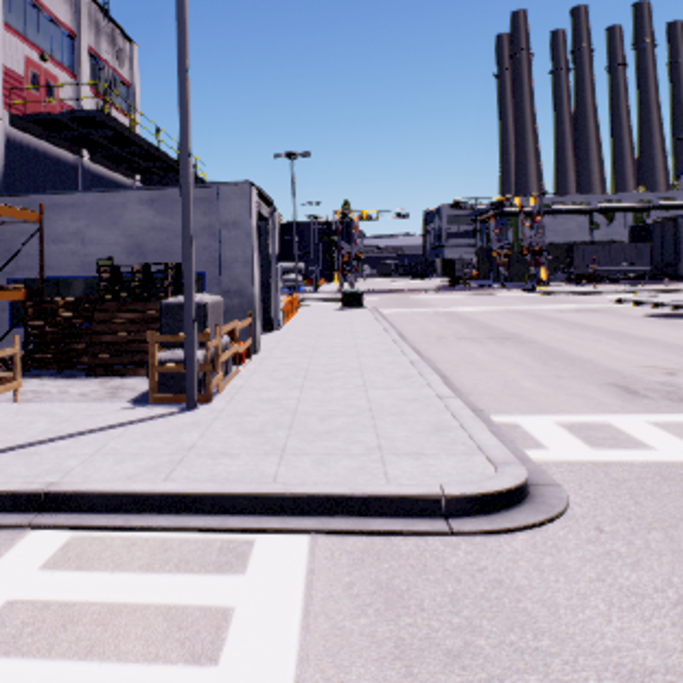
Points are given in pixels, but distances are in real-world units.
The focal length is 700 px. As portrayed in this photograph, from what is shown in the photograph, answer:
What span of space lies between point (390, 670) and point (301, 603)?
1086mm

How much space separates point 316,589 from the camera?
6.15 m

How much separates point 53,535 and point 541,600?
456 cm

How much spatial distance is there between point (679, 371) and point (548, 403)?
560 cm

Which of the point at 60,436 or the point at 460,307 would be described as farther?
the point at 460,307

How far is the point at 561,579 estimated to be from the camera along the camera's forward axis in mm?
6486

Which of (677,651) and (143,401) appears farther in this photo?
(143,401)

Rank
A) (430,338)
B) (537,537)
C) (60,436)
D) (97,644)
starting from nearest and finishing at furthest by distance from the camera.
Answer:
(97,644) < (537,537) < (60,436) < (430,338)

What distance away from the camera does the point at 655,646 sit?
5.47 m

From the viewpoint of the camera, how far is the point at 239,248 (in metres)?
19.7

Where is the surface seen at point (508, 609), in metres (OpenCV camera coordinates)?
(1.20, 1.95, 5.92)

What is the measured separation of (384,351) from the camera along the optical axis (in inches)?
804

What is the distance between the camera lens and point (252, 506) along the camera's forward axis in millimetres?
7713

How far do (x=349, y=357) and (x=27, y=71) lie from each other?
49.4 ft

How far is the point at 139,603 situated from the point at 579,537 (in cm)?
414

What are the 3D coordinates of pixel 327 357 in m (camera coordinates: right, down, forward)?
(-0.49, 0.32, 19.13)

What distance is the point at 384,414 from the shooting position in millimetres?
11734

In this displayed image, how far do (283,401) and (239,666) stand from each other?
26.2 ft

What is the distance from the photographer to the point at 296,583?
20.5 feet

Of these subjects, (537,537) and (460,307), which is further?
(460,307)

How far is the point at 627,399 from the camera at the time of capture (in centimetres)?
1440

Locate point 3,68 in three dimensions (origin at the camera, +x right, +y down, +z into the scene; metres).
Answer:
(-11.00, -8.81, 20.42)

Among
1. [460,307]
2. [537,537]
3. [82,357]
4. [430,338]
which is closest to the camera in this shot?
[537,537]
